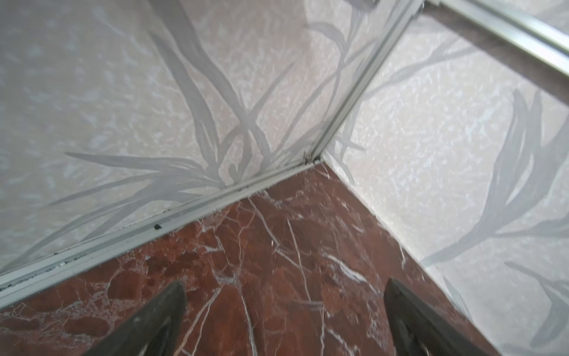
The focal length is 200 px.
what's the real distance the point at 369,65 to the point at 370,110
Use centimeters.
9.5
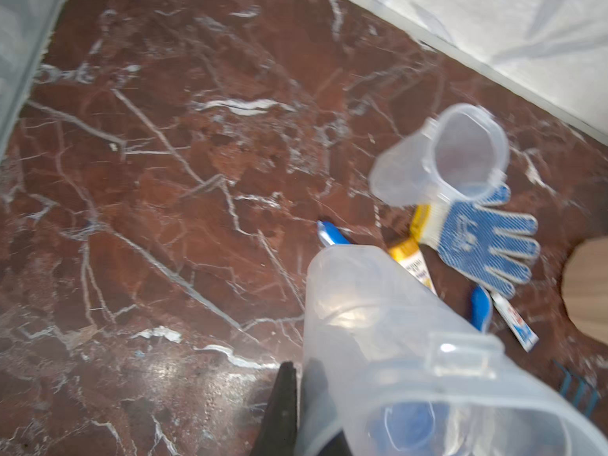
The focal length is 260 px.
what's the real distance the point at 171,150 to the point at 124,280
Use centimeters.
15.4
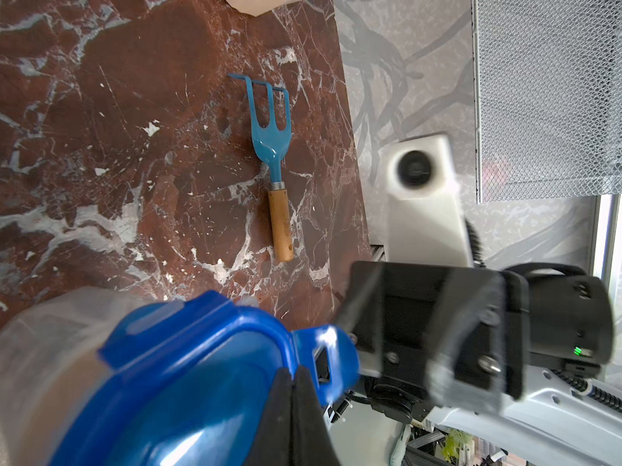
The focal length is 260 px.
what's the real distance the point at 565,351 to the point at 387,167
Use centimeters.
17.0
